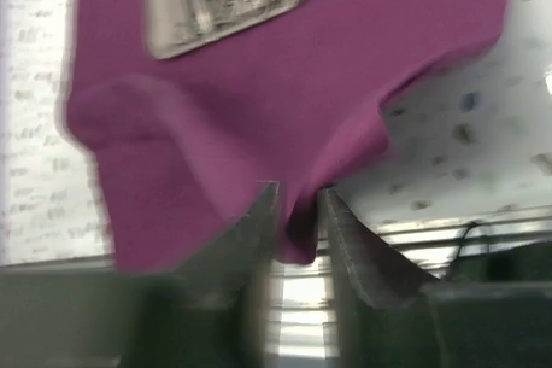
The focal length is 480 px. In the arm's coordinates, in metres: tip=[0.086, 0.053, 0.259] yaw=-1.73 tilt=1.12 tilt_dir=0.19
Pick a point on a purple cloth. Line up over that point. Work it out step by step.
Purple cloth: pixel (274, 104)
Where the gripper would land: (499, 191)
Gap right in the picture ≈ -0.211 m
Gap up in the picture ≈ 0.088 m
Picture right, in the arm's axes = (cos(yaw), sin(yaw)) = (cos(-1.73), sin(-1.73)) = (-0.159, -0.987)
Picture up, in the arm's axes = (-sin(yaw), cos(yaw)) = (0.987, -0.159)
Move = gap right × picture right + gap up × picture up = -0.211 × (-0.159, -0.987) + 0.088 × (0.987, -0.159) = (0.120, 0.194) m
Goal = tip + move = (0.086, 0.053) + (0.120, 0.194) = (0.206, 0.247) m
Length of the move = √(0.120² + 0.194²) = 0.228 m
Lined up to begin with (within 0.02 m)? 0.228 ≥ 0.02, so no
